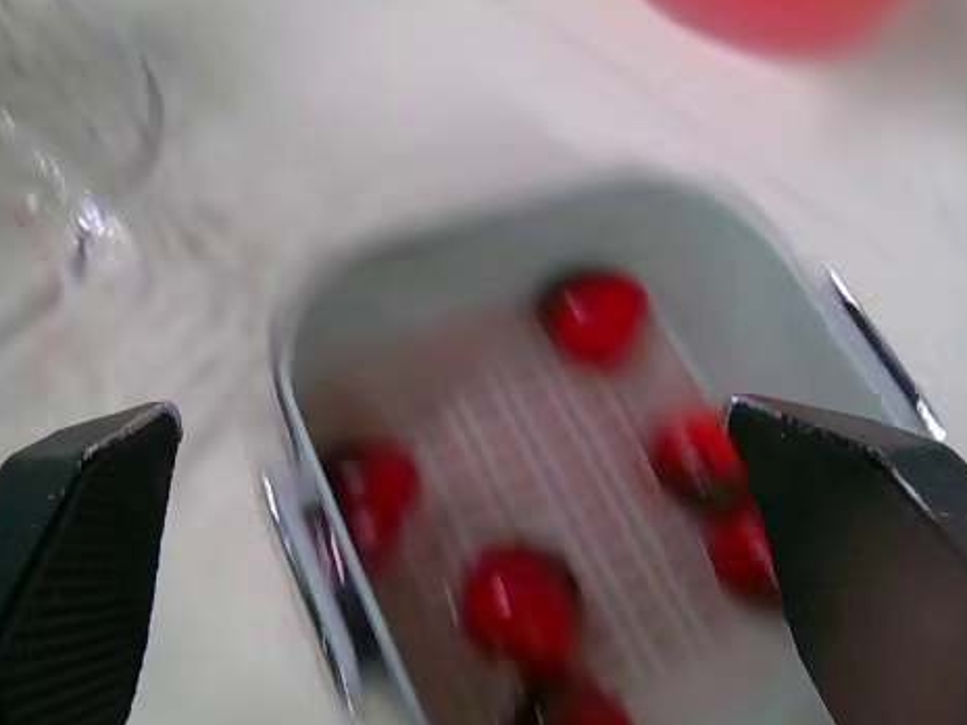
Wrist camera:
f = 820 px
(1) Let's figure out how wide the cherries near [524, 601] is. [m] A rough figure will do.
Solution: Maybe 0.03 meters.
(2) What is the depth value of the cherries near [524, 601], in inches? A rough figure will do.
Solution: Maybe 8 inches.
